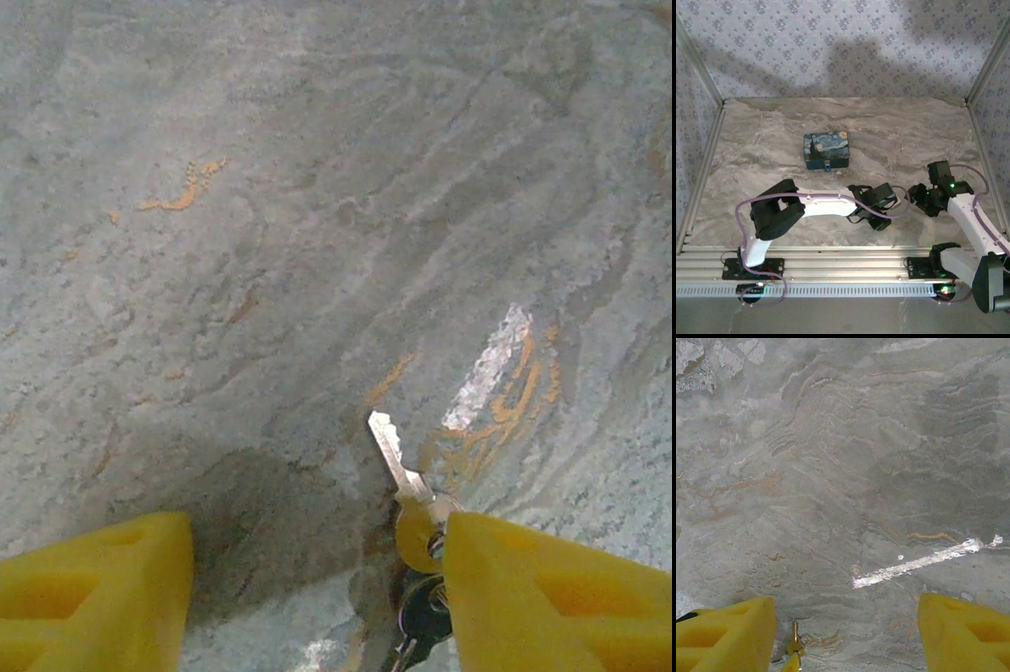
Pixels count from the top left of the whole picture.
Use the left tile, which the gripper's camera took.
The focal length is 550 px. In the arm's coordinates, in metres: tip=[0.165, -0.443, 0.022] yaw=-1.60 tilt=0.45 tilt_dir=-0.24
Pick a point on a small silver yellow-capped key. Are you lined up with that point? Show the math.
Small silver yellow-capped key: pixel (388, 451)
Where the gripper would land: (316, 535)
Offset right in the image: about 0.013 m
Offset up in the image: about 0.014 m
Image right, in the arm's axes = (cos(yaw), sin(yaw)) = (cos(-1.60), sin(-1.60)) = (-0.029, -1.000)
Image up, in the arm's axes = (-sin(yaw), cos(yaw)) = (1.000, -0.029)
Move = offset right * image right + offset up * image up = 0.013 * (-0.029, -1.000) + 0.014 * (1.000, -0.029) = (0.014, -0.013) m
New position = tip + move = (0.165, -0.443) + (0.014, -0.013) = (0.179, -0.456) m
Length of the move = sqrt(0.014^2 + (-0.013)^2) = 0.019 m
Lined up (within 0.02 m)? 0.019 < 0.02, so yes
